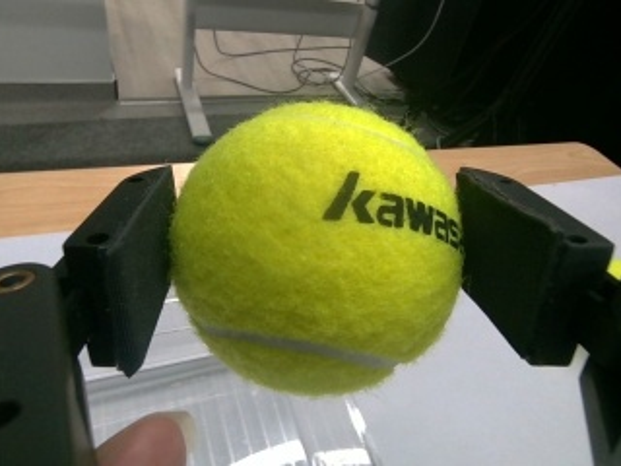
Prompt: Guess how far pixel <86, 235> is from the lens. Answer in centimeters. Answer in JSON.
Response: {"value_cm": 7.1}

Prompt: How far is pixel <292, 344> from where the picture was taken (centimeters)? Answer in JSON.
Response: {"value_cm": 6.8}

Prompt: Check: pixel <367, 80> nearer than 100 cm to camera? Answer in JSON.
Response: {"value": false}

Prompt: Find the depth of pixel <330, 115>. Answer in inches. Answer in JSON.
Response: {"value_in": 3.0}

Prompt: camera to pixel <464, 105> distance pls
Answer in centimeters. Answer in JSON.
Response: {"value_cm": 185.0}

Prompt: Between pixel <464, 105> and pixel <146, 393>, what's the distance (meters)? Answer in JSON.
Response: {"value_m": 1.896}

